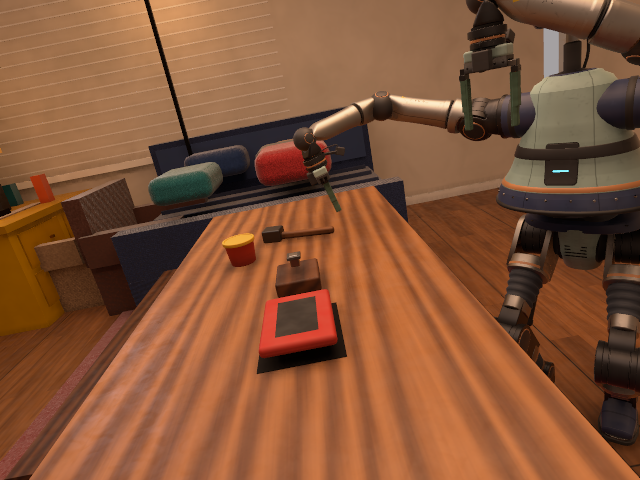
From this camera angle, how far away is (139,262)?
262.9 centimetres

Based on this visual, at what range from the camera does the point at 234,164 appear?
3.322 metres

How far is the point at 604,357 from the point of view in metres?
1.066

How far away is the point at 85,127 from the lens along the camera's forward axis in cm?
375.7

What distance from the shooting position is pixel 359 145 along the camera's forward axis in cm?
354.8

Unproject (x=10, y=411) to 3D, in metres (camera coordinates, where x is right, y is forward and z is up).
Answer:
(-1.546, 2.064, -0.857)

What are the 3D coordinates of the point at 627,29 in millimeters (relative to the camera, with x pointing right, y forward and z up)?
(504, 677, 345)

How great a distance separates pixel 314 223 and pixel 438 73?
118.26 inches

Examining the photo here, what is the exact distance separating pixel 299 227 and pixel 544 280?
80.1 centimetres

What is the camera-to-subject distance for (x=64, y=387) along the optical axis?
2152 mm

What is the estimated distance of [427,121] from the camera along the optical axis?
123.1 cm

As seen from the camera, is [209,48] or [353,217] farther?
[209,48]

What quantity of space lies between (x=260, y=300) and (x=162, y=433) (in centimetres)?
37.9

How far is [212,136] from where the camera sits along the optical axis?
3.474 meters

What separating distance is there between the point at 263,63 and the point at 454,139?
6.305 feet

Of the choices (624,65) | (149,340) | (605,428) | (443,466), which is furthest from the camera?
(624,65)

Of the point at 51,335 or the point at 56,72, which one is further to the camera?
the point at 56,72

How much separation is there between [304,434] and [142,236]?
2.332 m

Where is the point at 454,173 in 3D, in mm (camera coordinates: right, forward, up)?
(1332, 4089, 658)

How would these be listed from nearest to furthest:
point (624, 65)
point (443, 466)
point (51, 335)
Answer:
1. point (443, 466)
2. point (51, 335)
3. point (624, 65)

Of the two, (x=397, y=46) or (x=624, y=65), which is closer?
(x=624, y=65)

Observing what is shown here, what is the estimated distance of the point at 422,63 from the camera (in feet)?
12.292

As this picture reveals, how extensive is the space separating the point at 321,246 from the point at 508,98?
0.638 m
